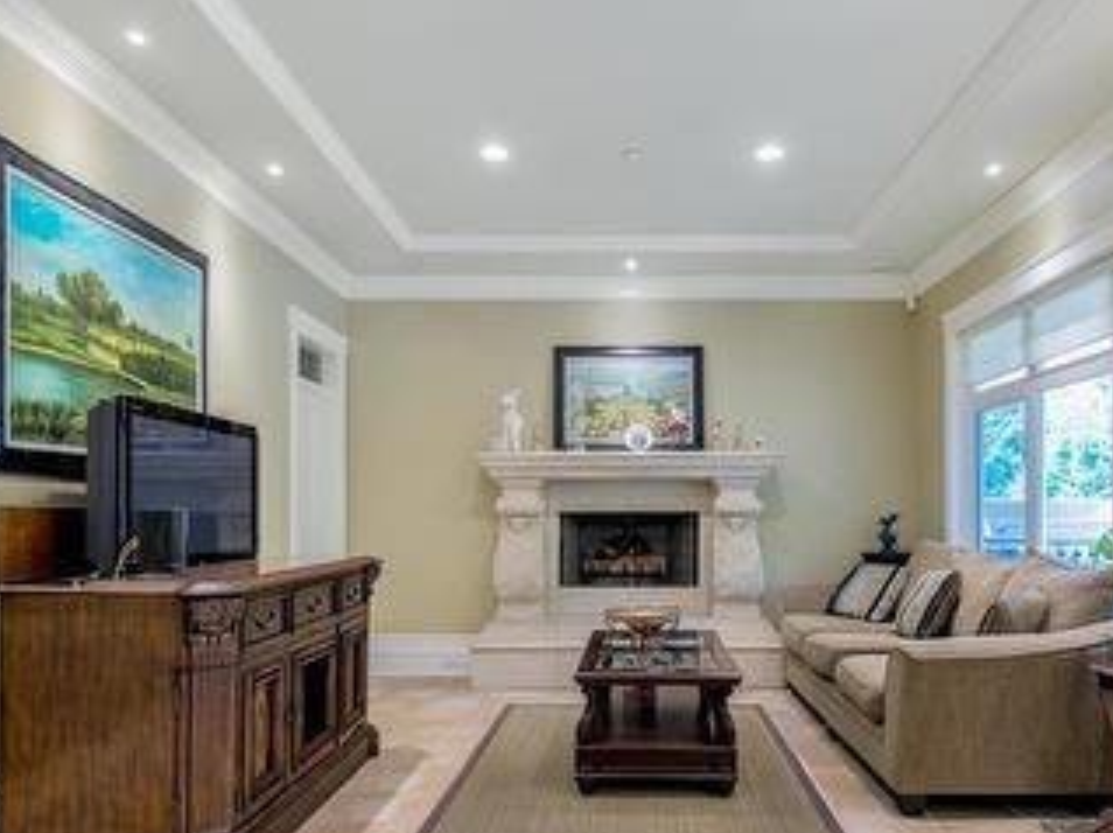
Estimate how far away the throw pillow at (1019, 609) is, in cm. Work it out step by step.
Opposite edges: (985, 616), (1047, 613)
True span: about 27.3 cm
Span in the image = sqrt((1047 - 985)^2 + (616 - 613)^2) = 62 px
Focal length: about 890 px
Distance = focal length * true span / span in the image = 890 * 27.3 / 62 = 391.9 cm
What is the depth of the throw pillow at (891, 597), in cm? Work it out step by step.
Opposite edges: (905, 565), (877, 622)
True span: about 40.3 cm
Span in the image = sqrt((905 - 877)^2 + (622 - 565)^2) = 64 px
Distance = focal length * true span / span in the image = 890 * 40.3 / 64 = 560.4 cm
